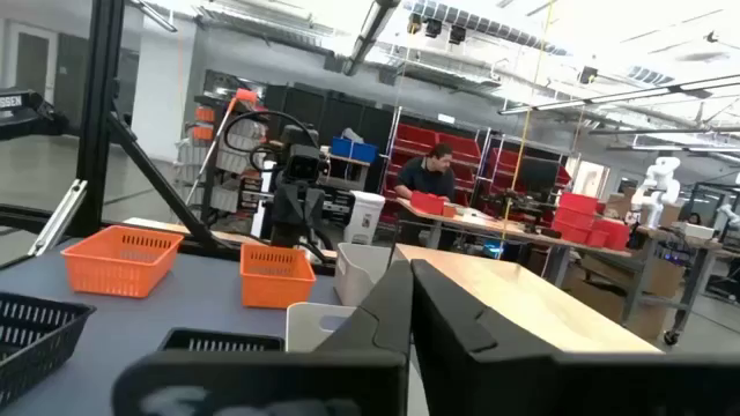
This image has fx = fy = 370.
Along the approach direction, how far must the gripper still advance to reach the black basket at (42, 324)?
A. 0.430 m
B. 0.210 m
B.
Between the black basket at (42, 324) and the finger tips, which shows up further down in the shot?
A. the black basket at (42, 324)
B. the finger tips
A.
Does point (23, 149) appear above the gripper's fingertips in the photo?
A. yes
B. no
A.
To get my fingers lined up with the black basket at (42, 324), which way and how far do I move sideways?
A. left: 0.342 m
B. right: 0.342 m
A.
